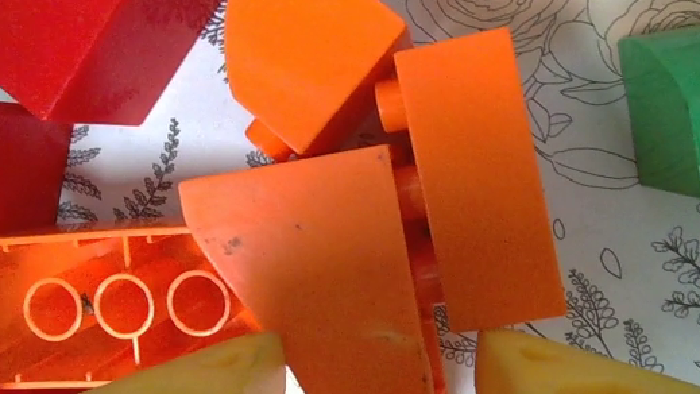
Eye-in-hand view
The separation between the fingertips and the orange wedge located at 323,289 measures 0.6 inches.
